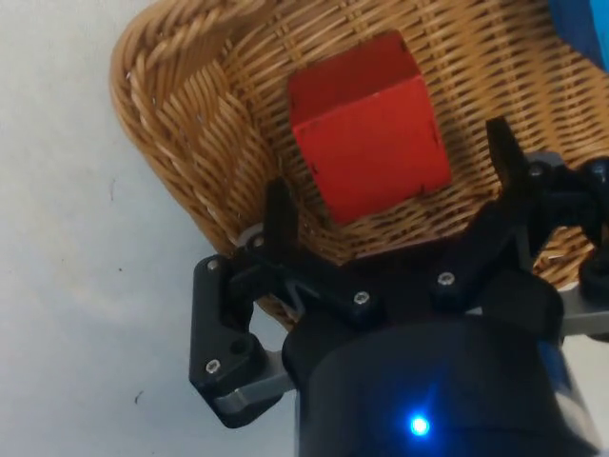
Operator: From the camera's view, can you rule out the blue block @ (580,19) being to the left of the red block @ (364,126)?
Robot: yes
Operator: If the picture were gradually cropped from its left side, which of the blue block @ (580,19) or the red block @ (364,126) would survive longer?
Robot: the blue block
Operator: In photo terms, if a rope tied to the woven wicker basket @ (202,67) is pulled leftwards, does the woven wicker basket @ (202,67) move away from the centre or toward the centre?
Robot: away from the centre
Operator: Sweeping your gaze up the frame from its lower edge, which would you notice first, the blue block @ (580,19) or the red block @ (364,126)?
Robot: the red block
